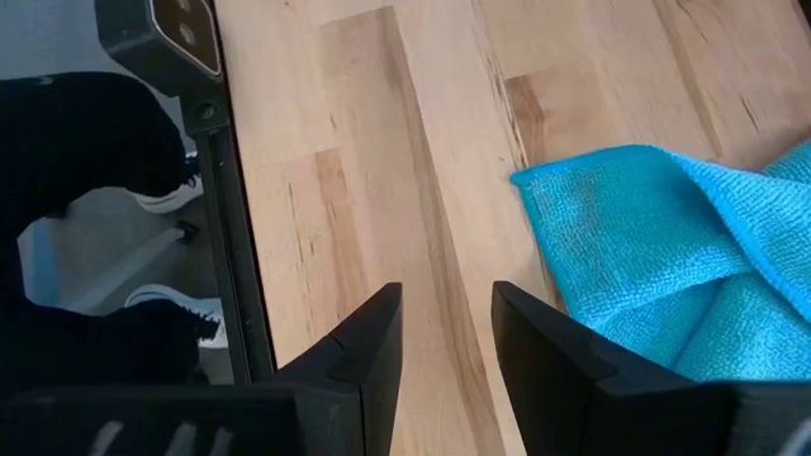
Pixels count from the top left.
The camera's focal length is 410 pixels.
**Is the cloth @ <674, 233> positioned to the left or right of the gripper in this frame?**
right

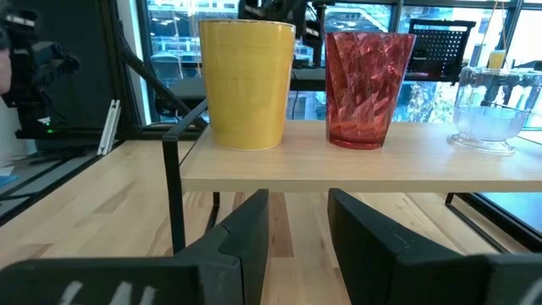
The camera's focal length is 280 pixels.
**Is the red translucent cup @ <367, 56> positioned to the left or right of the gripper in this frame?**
right

